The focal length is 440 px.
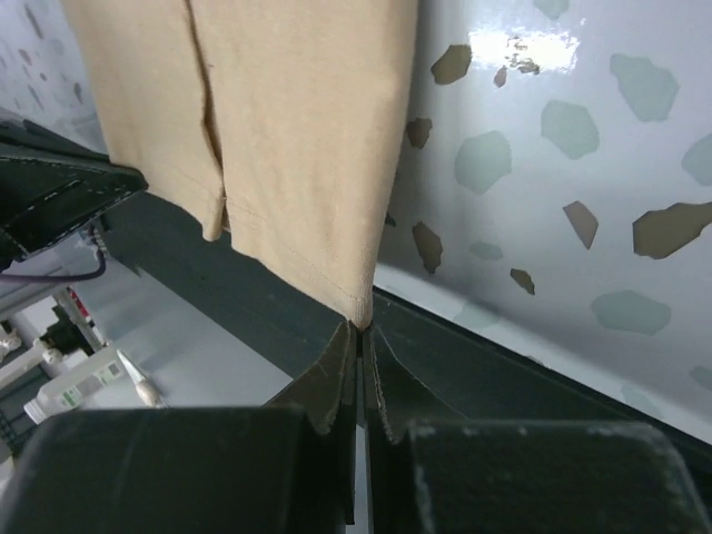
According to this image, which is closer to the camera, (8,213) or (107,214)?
(8,213)

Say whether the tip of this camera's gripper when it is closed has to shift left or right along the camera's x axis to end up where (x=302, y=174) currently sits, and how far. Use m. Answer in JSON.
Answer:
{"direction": "left", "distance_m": 0.022}

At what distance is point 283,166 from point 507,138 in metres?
0.086

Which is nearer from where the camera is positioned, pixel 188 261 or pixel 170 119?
pixel 170 119

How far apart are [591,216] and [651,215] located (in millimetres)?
14

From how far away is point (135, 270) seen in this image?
1.397 ft

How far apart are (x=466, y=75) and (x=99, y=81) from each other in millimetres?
227

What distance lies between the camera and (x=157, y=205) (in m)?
0.301

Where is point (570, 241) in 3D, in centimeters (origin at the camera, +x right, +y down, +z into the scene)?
(5.7, -0.9, 12.0)

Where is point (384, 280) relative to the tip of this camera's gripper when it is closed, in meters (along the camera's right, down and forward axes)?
(0.010, -0.015, 0.036)

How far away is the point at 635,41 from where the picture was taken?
0.286 feet

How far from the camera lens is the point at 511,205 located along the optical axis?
12.6 cm

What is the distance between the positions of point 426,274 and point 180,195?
0.509 feet

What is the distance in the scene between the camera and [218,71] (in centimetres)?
17.1

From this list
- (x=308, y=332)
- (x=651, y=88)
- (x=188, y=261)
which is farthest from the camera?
(x=188, y=261)

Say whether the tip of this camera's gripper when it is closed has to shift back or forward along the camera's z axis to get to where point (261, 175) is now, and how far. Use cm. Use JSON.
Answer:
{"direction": "forward", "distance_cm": 2.9}

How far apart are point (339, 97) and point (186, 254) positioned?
0.218 m

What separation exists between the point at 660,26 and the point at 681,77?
1.1 cm

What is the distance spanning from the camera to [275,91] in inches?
6.06

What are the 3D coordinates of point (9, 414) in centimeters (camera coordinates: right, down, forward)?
(-211.0, 83.4, 256.6)

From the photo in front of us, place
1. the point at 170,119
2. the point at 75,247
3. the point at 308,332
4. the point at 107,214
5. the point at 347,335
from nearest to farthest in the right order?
1. the point at 347,335
2. the point at 170,119
3. the point at 308,332
4. the point at 107,214
5. the point at 75,247

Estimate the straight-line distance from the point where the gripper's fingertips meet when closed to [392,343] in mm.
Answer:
55

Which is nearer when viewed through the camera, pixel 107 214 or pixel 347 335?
pixel 347 335

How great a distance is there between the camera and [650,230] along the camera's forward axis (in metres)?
0.105

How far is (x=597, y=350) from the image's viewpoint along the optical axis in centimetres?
13.3

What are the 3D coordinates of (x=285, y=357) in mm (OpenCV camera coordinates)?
(-53, 55, 290)

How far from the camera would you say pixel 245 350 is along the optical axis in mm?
334
